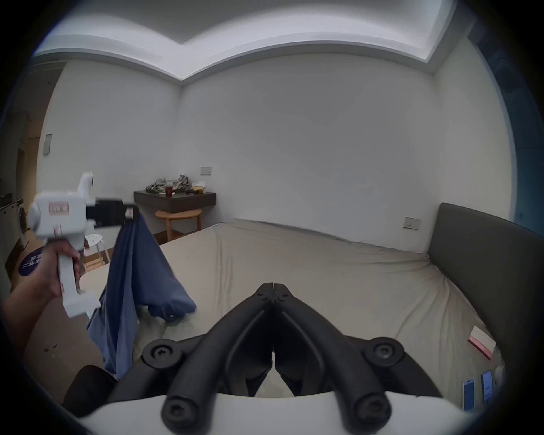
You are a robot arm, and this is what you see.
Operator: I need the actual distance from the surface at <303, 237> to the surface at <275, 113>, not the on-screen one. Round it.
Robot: Approx. 1.2 m.
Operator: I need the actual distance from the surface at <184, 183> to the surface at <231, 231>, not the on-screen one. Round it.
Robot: Approx. 1.0 m.
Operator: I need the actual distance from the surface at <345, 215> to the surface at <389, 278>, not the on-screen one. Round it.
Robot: Approx. 0.7 m.
